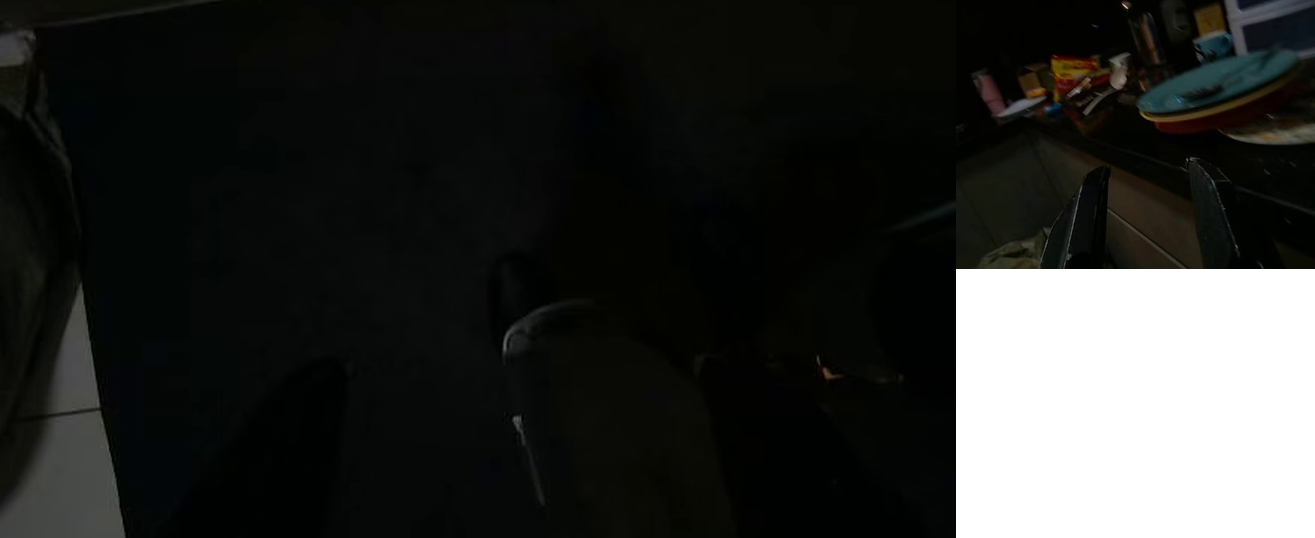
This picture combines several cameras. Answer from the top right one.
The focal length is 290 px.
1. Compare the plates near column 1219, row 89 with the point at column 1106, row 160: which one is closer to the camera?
the plates near column 1219, row 89
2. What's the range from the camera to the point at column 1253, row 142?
29.2 cm
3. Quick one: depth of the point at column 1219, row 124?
33.2 cm
